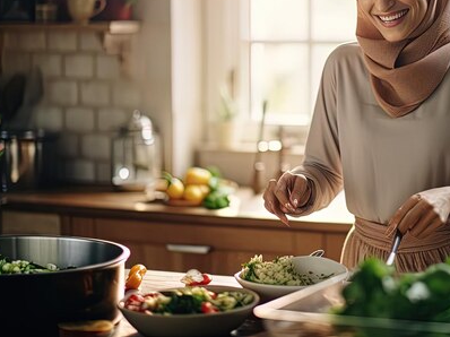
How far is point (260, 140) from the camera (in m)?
4.23
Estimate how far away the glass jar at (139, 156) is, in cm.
420.3
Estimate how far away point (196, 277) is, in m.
2.44
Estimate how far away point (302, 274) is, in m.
2.25
